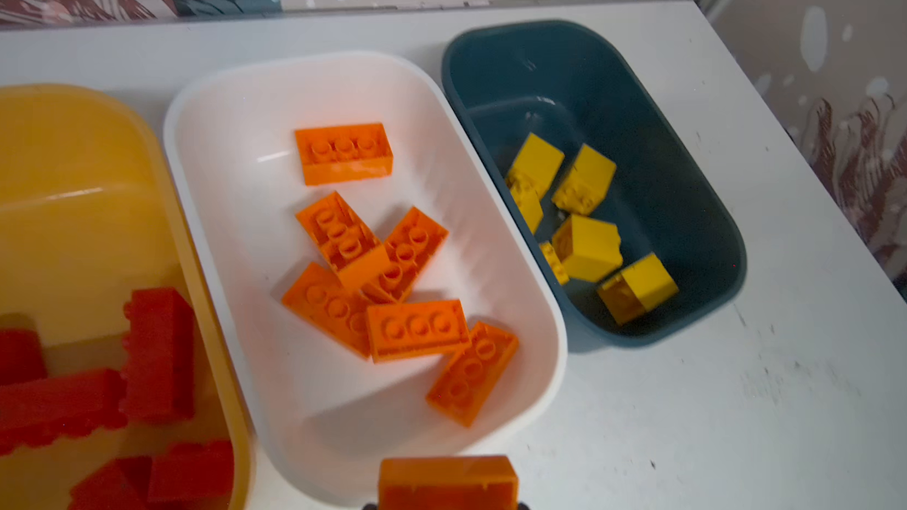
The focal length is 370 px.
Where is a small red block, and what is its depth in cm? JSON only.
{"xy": [195, 469], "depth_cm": 17.5}
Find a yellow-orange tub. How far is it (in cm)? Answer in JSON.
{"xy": [52, 226], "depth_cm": 22.3}
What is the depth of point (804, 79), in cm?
45.9
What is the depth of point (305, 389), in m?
0.23
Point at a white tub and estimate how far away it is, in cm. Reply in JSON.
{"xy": [341, 411], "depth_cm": 22.7}
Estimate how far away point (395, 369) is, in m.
0.24
